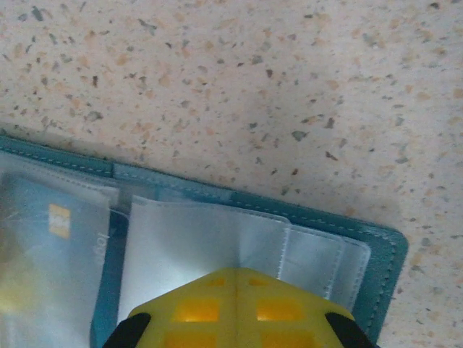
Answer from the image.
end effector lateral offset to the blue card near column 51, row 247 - left: 6.5 cm
